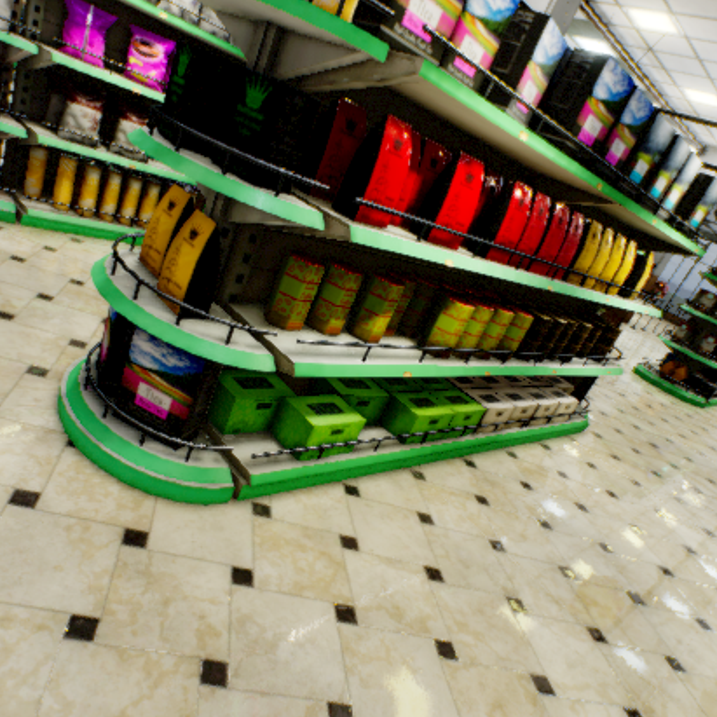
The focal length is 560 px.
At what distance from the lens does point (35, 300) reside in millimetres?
3478

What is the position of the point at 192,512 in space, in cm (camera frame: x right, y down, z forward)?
(-73, 67, 235)

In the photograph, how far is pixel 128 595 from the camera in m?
1.84

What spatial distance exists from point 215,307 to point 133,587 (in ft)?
4.03

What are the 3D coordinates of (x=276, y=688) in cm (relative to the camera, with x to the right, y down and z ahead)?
(-27, 109, 177)

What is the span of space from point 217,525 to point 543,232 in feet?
7.85

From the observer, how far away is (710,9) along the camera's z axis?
27.7 ft

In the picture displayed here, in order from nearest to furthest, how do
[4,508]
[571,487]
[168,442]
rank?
[4,508]
[168,442]
[571,487]

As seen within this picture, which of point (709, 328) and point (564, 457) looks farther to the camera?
point (709, 328)

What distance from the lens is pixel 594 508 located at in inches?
163

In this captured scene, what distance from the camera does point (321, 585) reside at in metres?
2.28

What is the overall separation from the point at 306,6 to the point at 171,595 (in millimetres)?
2012

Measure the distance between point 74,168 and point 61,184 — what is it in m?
0.17

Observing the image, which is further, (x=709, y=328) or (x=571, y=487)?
(x=709, y=328)

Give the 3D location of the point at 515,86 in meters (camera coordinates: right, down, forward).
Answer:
(0.71, -1.24, 2.70)

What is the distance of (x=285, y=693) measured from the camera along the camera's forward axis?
5.79 ft

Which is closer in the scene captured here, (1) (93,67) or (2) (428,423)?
(2) (428,423)

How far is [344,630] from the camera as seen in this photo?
211cm

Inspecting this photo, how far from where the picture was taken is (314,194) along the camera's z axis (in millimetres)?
2457

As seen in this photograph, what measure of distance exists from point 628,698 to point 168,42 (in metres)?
5.53

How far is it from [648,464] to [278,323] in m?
4.59

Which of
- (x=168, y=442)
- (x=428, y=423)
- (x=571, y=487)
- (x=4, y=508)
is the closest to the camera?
(x=4, y=508)

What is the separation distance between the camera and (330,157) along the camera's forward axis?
242 centimetres
